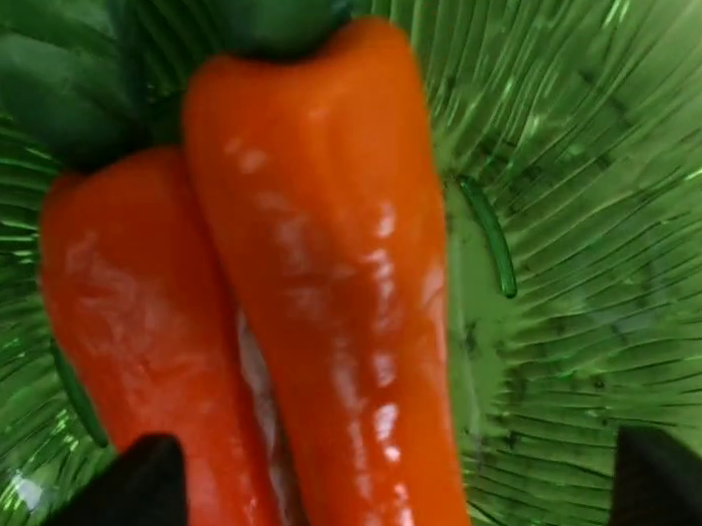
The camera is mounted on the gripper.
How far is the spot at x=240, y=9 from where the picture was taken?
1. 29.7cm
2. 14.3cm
2.
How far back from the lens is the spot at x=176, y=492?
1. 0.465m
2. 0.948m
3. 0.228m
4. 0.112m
4.
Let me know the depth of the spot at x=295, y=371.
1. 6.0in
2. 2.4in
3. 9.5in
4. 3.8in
1.
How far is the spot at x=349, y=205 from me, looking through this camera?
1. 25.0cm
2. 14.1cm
2.
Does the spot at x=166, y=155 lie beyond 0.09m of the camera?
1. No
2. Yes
2.
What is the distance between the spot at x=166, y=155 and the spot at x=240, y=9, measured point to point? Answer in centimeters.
2.9cm
